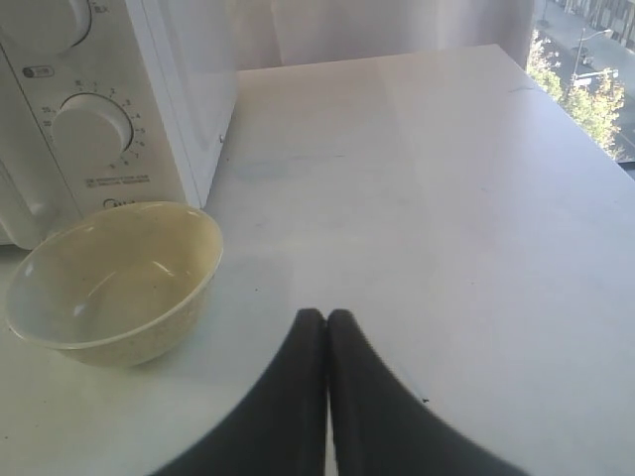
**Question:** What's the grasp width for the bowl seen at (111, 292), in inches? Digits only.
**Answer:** 4.7

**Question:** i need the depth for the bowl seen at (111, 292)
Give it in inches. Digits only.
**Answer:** 14.0

